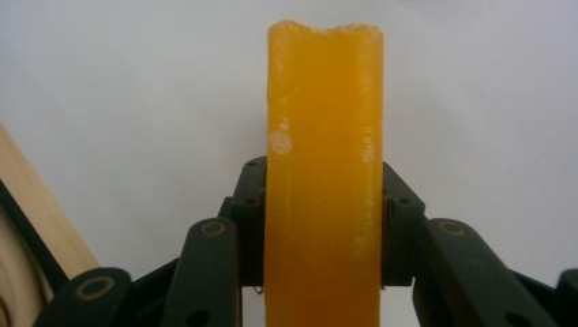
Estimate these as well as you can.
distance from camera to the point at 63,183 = 7 inches
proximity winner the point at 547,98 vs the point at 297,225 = the point at 297,225
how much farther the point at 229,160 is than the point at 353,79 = 4 inches
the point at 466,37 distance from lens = 7 inches
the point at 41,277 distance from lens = 7 inches
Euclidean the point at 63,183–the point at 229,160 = 4 inches
